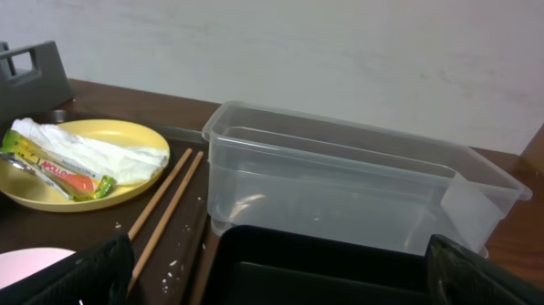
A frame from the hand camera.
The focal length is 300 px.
### 150 mm forward along the gripper axis — would that still leave it short of the yellow plate seen at (18,184)?
A: Yes
B: No
A: Yes

### Where's the yellow plate seen at (18,184) relative to the claw, left or right?
A: left
B: right
A: left

